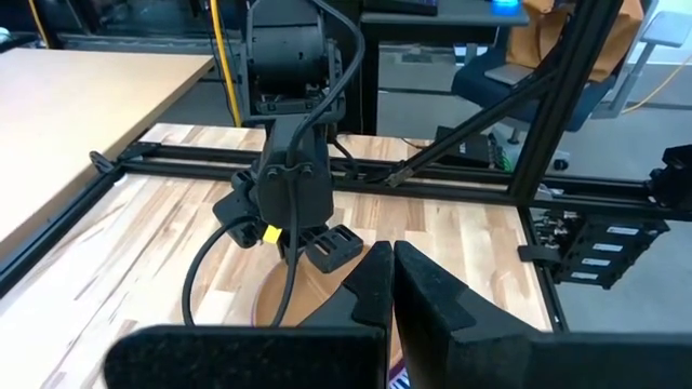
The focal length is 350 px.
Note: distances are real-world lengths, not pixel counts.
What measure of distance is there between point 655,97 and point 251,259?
10.253 feet

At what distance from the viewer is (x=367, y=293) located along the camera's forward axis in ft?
0.231

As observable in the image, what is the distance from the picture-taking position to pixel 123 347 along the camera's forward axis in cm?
3.6

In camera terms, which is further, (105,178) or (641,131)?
(641,131)

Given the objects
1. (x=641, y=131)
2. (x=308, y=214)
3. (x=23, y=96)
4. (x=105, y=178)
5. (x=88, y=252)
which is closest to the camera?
(x=308, y=214)

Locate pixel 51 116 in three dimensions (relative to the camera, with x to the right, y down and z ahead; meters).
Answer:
(-0.748, -0.205, 0.869)

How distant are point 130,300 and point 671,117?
10.173ft

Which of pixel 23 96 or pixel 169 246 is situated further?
pixel 23 96

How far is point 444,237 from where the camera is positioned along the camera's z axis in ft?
1.806

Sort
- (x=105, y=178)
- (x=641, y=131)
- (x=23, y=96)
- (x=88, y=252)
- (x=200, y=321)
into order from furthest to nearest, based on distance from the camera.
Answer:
(x=641, y=131) → (x=23, y=96) → (x=105, y=178) → (x=88, y=252) → (x=200, y=321)

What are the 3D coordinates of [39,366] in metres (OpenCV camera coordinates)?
(-0.363, 0.199, 0.406)

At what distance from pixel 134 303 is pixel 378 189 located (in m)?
0.409

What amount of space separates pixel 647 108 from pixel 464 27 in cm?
235.8

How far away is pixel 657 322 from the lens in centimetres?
117.9

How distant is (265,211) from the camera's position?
277 mm

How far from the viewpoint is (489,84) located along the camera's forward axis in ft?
4.822

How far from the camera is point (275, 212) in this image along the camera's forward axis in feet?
0.912

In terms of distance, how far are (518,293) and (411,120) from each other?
6.606 ft

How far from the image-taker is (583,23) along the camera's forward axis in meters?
0.400

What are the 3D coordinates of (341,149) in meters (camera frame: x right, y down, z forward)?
(-0.014, -0.090, 0.657)

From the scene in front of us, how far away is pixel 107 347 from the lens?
0.424m

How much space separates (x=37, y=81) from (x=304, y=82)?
3.891ft
